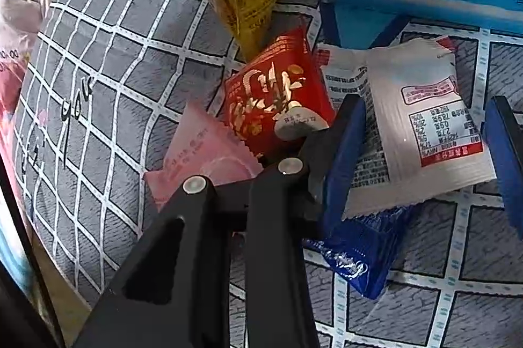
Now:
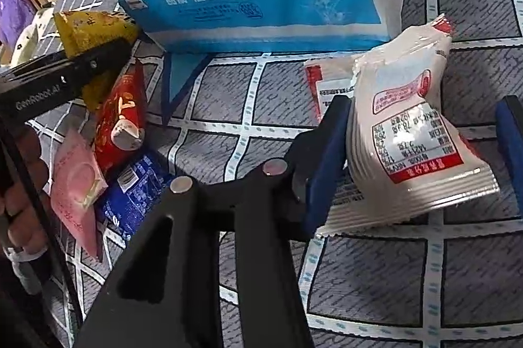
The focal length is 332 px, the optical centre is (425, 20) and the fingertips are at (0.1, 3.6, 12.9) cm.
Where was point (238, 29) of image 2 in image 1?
[480, 6]
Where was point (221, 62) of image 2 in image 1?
[424, 30]
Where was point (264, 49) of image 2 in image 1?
[484, 25]
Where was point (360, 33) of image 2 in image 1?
out of view
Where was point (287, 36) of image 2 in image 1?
out of view
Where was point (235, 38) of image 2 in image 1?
[461, 11]
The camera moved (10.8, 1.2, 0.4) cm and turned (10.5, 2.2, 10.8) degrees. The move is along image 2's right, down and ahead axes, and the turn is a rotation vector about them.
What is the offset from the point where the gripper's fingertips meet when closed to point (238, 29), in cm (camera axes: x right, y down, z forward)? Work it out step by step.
In image 1: (480, 6)
Lens distortion: too large to triangulate
Depth ≈ 13.8 cm
Right of the camera ≈ -8.8 cm
Down from the camera ≈ 0.4 cm
Offset = (right, down, depth) - fingertips = (-8.8, 0.4, 13.8) - (0.1, 3.6, 12.9) = (-8.9, -3.2, 0.9) cm
Between the fingers? no
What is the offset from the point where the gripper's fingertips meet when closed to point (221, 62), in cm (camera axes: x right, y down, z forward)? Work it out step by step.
In image 1: (424, 30)
Lens distortion: too large to triangulate
Depth ≈ 15.4 cm
Right of the camera ≈ -11.0 cm
Down from the camera ≈ 2.3 cm
Offset = (right, down, depth) - fingertips = (-11.0, 2.3, 15.4) - (0.1, 3.6, 12.9) = (-11.1, -1.3, 2.5) cm
Between the fingers? no
